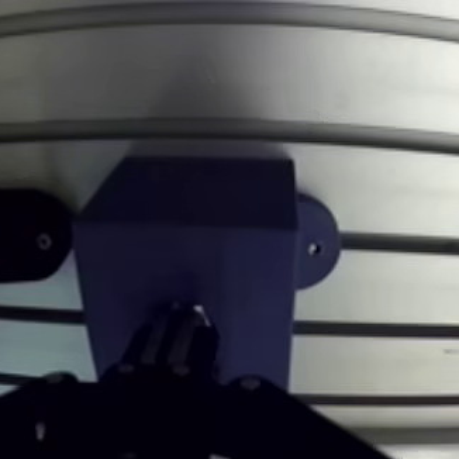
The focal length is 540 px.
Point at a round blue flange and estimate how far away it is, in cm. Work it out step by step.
Position in the image: (320, 242)
Endpoints: (317, 282), (319, 202)
Size in pixels = sqrt((319 - 317)^2 + (282 - 202)^2) = 80 px
Actual size: about 3.6 cm
Distance from the camera = focal length * actual size / size in pixels = 540 * 3.6 / 80 = 24.3 cm
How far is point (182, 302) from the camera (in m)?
0.180
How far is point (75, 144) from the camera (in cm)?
22.3
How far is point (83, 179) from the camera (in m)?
0.232
